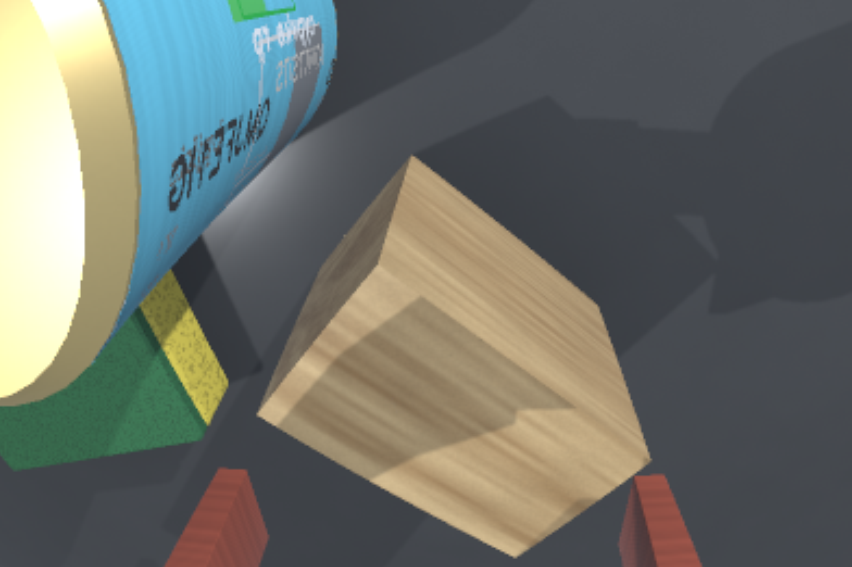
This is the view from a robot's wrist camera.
how much further forward from fingertips to the block @ [457, 370]
(in mm)
Answer: 5 mm
Where do I need to move, side to side and up and down, to be pointing at the can?
[A] 33 mm right and 92 mm down
[B] 33 mm left and 92 mm up
[C] 33 mm left and 92 mm down
[D] 33 mm right and 92 mm up
Answer: B
Still short of the sponge @ [120, 394] after the jaws advance 100 mm straight ahead?
[A] No
[B] Yes
Answer: A
The block @ [457, 370] — how much sideways and how much up or down to line up?
[A] 5 mm right and 33 mm up
[B] 5 mm right and 33 mm down
Answer: A
